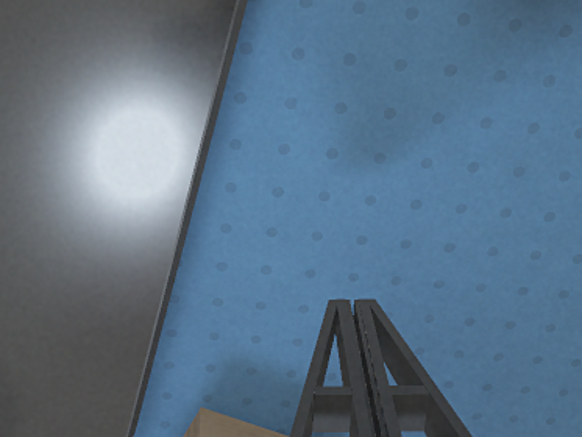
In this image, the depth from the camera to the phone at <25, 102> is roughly twelve centimetres.
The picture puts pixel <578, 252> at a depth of fifteen centimetres.
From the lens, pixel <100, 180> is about thirteen centimetres away.
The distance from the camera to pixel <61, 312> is fourteen centimetres.
